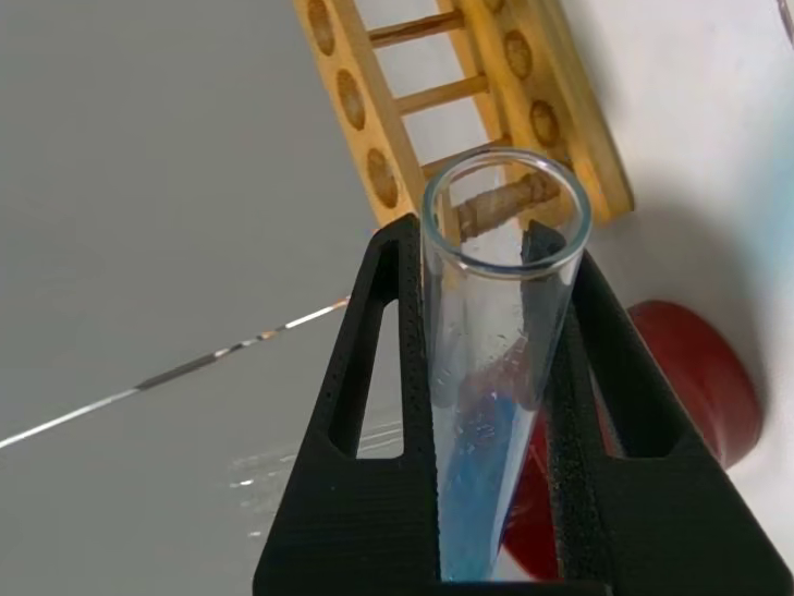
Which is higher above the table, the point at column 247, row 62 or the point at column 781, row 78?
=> It's the point at column 247, row 62.
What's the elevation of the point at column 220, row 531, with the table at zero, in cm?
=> It's 18 cm up.
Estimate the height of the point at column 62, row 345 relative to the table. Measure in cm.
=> It's 22 cm up.
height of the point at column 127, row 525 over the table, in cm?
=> It's 23 cm up.
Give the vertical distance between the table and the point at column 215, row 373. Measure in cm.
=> Its height is 15 cm.
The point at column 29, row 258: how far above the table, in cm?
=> It's 22 cm up.
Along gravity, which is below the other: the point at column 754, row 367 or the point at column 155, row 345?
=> The point at column 754, row 367 is lower.
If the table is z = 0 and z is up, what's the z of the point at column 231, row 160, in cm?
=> It's 10 cm up.
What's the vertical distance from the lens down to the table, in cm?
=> The camera is at 18 cm.
